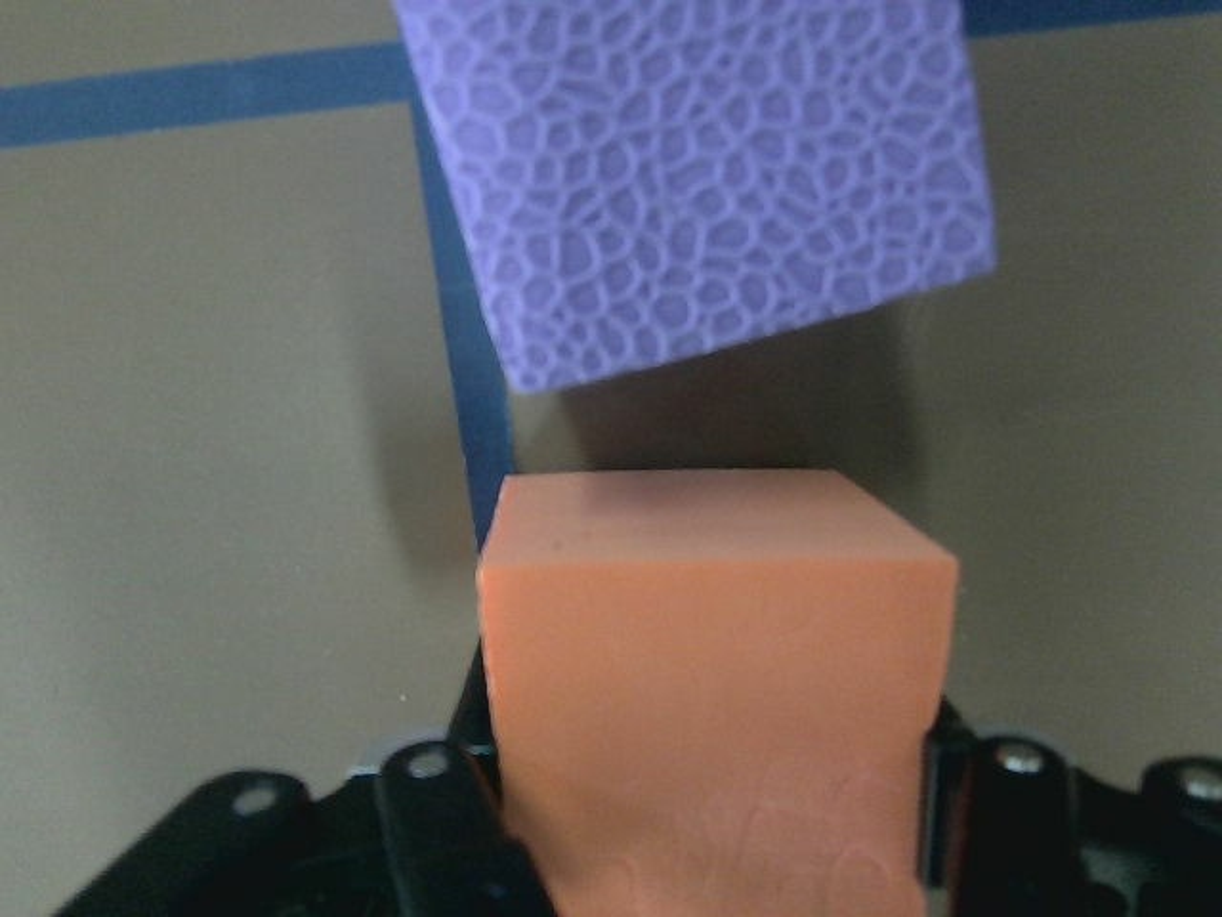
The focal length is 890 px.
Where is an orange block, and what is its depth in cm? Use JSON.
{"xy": [718, 644], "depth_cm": 11.4}
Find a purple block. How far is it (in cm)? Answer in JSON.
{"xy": [690, 176], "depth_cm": 9.9}
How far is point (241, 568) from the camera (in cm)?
17.6
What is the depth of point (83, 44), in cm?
15.3
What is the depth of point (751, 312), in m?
0.103
